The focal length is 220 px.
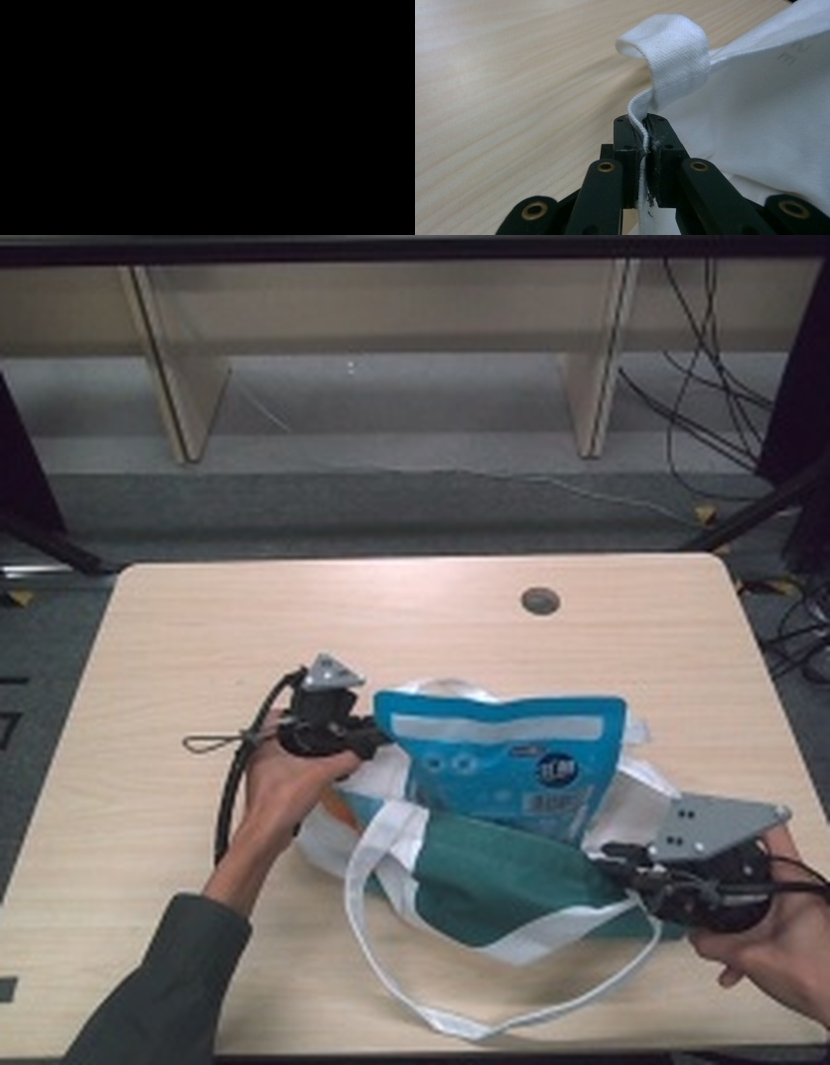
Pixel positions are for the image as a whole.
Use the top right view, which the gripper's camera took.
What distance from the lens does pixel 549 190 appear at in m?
0.145

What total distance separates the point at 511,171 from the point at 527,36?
0.147 meters

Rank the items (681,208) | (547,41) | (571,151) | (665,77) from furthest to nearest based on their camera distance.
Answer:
(547,41)
(571,151)
(665,77)
(681,208)

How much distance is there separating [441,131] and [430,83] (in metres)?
0.052

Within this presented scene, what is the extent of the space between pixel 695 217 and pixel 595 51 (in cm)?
19.9

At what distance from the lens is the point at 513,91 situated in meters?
0.184

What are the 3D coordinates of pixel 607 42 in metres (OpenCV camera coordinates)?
(-0.017, -0.084, 0.240)

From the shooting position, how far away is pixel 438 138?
0.502ft

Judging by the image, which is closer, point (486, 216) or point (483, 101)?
point (486, 216)

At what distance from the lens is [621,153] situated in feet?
0.258

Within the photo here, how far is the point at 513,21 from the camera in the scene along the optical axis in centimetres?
23.6

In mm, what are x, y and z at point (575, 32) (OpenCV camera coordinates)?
(-53, -96, 241)

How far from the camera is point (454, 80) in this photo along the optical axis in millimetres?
182

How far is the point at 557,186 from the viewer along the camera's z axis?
147 mm

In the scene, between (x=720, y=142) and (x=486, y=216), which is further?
(x=720, y=142)

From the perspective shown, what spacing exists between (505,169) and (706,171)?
135 mm

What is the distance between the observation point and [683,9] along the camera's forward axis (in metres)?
0.304
